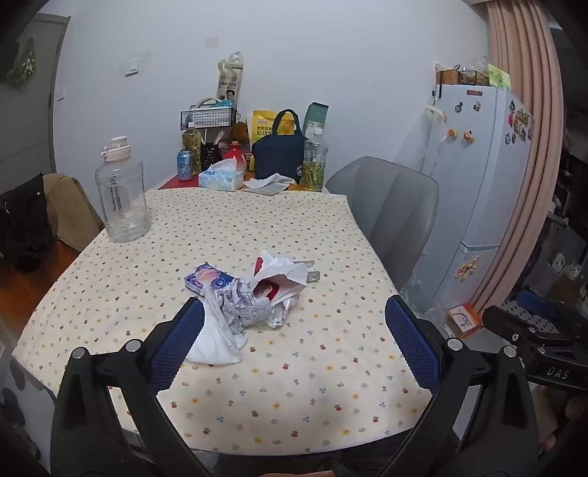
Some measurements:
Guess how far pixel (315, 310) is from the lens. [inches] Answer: 12.8 inches
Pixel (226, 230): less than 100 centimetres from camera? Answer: yes
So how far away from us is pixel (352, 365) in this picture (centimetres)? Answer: 24.4 centimetres
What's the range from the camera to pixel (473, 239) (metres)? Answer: 0.893 metres
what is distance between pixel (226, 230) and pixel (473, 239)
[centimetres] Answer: 114.7 centimetres
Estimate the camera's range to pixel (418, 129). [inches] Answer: 43.8 inches
